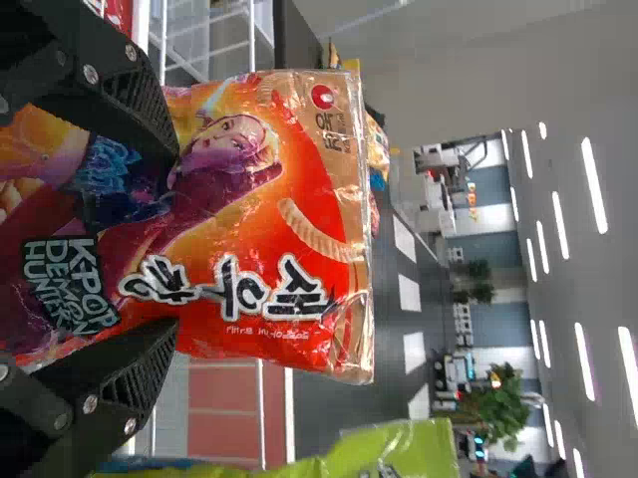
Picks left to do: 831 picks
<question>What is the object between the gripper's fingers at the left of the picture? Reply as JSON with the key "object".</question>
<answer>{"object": "shiny snack bag"}</answer>
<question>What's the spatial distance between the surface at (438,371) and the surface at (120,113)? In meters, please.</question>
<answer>8.599 m</answer>
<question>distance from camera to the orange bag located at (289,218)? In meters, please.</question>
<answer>0.174 m</answer>
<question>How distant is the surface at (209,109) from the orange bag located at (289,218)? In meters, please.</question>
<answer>0.063 m</answer>
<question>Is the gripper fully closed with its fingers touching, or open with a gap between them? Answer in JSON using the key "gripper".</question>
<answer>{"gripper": "open"}</answer>
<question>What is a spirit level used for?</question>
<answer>A spirit level is used to check whether a surface is level or upright.</answer>
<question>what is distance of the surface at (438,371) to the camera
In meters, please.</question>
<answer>7.912 m</answer>
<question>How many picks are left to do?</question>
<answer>There are 831 picks left to do.</answer>
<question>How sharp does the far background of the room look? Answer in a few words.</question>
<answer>Somewhat soft and grainy</answer>
